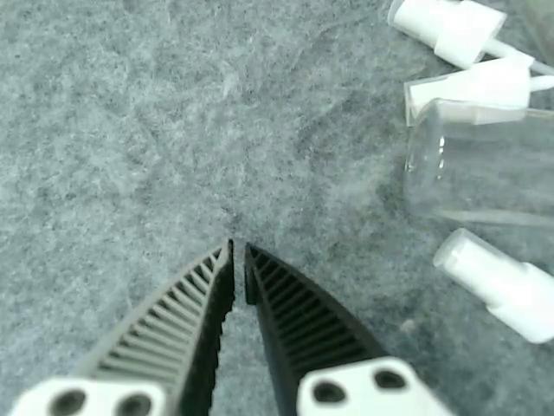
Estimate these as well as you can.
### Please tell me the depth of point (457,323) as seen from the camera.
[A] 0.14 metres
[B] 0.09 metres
[A]

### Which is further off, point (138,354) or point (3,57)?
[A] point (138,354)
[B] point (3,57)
[B]

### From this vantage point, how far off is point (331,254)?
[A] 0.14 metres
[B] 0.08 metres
[A]

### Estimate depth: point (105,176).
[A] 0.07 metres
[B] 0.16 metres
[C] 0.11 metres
[B]

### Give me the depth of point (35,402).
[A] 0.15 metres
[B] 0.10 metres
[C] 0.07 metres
[C]

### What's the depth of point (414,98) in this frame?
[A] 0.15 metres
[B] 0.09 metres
[A]

